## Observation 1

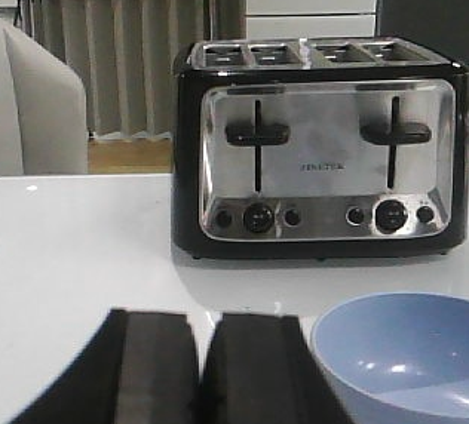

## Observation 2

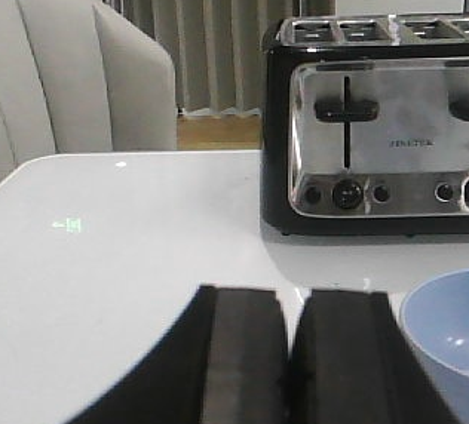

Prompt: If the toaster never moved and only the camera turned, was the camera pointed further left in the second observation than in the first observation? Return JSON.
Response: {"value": "yes"}

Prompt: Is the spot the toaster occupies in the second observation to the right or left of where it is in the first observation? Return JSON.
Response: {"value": "right"}

